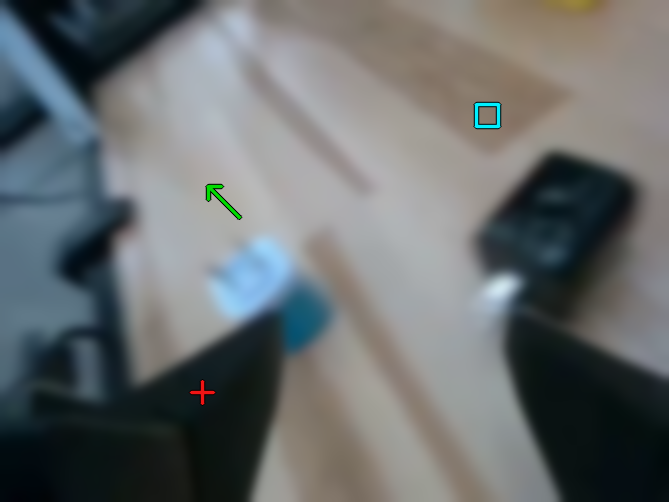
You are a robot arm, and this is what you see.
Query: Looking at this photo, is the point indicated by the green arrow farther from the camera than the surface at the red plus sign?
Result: Yep.
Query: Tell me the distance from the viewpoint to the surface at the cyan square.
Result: Roughly 0.201 metres from the viewpoint.
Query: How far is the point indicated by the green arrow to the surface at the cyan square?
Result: 0.162 metres
